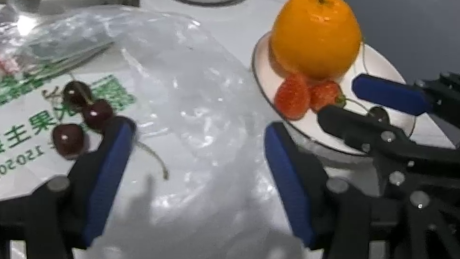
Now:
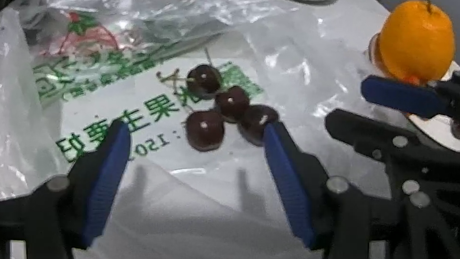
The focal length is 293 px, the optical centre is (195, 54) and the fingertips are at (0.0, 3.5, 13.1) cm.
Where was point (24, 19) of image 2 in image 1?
out of view
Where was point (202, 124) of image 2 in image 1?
[63, 136]
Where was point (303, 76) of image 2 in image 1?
[172, 83]
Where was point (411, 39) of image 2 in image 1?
[297, 34]
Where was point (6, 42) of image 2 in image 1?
out of view
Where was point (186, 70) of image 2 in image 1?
[62, 88]
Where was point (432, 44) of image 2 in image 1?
[322, 37]
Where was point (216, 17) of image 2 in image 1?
[83, 36]
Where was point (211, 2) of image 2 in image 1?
[76, 23]
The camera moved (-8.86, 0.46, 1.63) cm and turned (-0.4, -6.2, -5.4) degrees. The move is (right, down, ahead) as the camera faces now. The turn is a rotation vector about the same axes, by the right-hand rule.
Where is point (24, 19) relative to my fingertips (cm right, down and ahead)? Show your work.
In image 1: out of view, so can't triangulate
Depth by eye ≈ 19.4 cm
Right of the camera ≈ -13.0 cm
Down from the camera ≈ -2.6 cm
From the fingertips = (right, down, depth) - fingertips = (-13.0, -2.6, 19.4) - (0.0, 3.5, 13.1) = (-13.0, -6.1, 6.3) cm
Between the fingers? no
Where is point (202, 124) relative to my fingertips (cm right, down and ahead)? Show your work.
In image 1: (63, 136)
Lens distortion: too large to triangulate
Depth by eye ≈ 19.3 cm
Right of the camera = (x - centre x) * depth / focal length = (202 - 195) * 19.3 / 293 = 0.5 cm
Down from the camera = (y - centre y) * depth / focal length = (124 - 54) * 19.3 / 293 = 4.6 cm
From the fingertips = (right, down, depth) - fingertips = (0.5, 4.6, 19.3) - (0.0, 3.5, 13.1) = (0.5, 1.1, 6.2) cm
Between the fingers? no
